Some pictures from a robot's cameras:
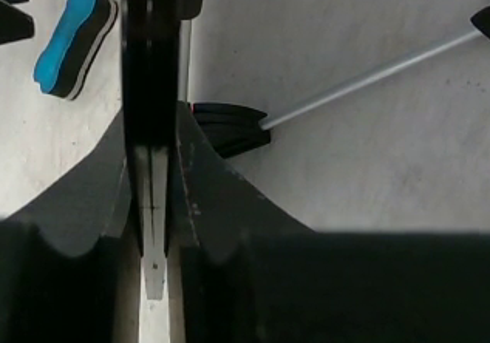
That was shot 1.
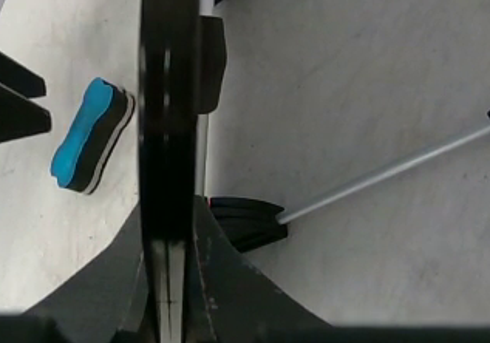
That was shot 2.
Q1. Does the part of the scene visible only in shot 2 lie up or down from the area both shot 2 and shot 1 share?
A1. up

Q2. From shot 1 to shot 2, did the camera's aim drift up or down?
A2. up

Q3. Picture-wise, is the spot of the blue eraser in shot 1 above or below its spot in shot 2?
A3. above

